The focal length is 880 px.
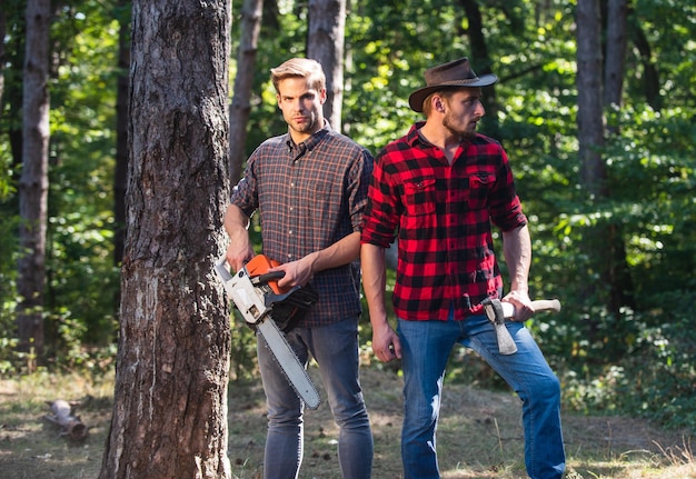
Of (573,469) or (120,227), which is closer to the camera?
(573,469)

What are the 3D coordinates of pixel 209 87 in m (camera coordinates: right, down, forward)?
(-0.69, -0.76, 4.41)

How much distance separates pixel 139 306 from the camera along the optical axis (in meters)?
4.33

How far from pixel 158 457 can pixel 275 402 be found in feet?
2.15

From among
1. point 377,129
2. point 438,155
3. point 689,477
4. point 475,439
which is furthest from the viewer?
point 377,129

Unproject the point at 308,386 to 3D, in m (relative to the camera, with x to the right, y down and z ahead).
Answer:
(-0.18, 0.66, 3.98)

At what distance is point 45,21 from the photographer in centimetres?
1203

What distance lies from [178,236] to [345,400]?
115cm

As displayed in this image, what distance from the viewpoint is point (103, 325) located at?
15.8m

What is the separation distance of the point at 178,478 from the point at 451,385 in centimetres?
622

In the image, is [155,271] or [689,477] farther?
[689,477]

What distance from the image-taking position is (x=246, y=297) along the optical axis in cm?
402

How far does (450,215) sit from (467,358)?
7.98 m

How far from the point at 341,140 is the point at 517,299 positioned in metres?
1.11

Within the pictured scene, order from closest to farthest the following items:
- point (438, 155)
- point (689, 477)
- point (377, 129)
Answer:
1. point (438, 155)
2. point (689, 477)
3. point (377, 129)

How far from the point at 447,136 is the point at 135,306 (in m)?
1.73

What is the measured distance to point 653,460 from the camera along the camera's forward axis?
607 cm

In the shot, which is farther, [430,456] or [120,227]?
[120,227]

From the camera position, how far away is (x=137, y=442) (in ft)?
14.2

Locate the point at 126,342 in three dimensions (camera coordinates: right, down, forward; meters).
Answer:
(-1.10, 0.51, 4.36)

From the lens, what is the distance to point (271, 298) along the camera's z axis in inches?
157

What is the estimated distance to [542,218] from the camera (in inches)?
685

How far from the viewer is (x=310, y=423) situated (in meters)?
7.52
